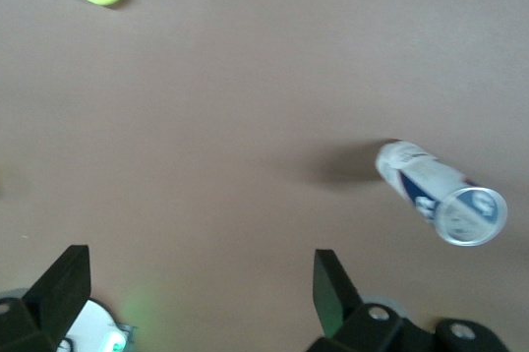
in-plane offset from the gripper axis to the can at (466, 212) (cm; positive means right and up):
[29, -6]
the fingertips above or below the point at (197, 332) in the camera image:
above
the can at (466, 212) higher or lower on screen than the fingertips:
higher
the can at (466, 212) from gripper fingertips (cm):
40
